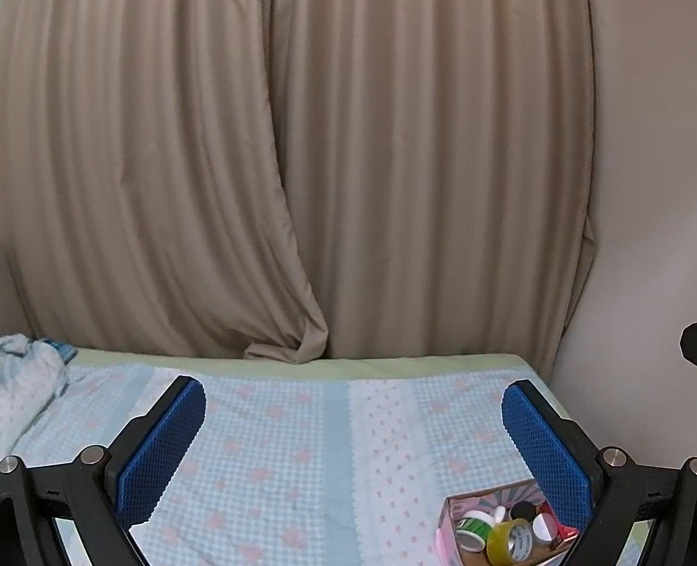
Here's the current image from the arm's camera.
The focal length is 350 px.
> Please tell me the depth of the spot at pixel <331, 520> as seen from the camera. (Unit: mm) Leave out the unit.
545
> Work out how far the spot at pixel <460, 448> is from the spot at pixel <401, 8>. (Unit: mm) Leave out the unit.
1082
> What's the depth to the spot at pixel <401, 8> (mm)? Leave out the unit.
699
> Let me know the depth of the spot at pixel <460, 448>. (Unit: mm) Leave out the unit.
712
> What's the depth of the spot at pixel <425, 181> in this frame (mm)? Leave out the unit.
854
> Report the point-to-point distance between the spot at pixel <331, 520> and the spot at pixel <323, 197>. (Unit: mm) Leave out the unit.
736
> camera to the spot at pixel <110, 312> distance pls
(Unit: mm) Leave out the unit.
969
> How far does the camera sit from the spot at pixel <313, 556> (mm)? Leave out the unit.
469
